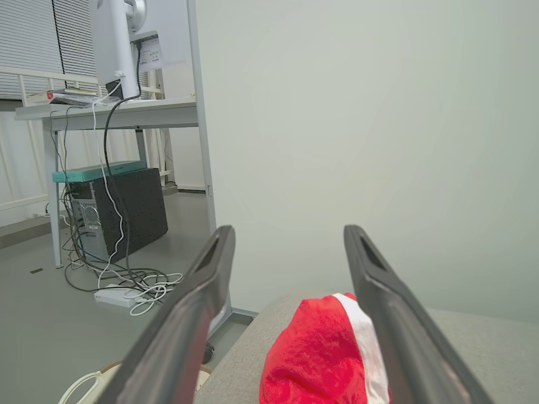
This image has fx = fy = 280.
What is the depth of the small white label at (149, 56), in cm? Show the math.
Physical span ≈ 10.5 cm
Edges: (147, 40), (151, 69)
Span in pixels = √((151 - 147)² + (69 - 40)²) = 29 px
Depth = focal length · physical span / span in pixels = 280 · 10.5 / 29 = 101.4 cm
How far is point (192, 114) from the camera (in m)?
0.817
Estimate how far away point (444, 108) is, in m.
0.591
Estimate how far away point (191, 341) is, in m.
0.066
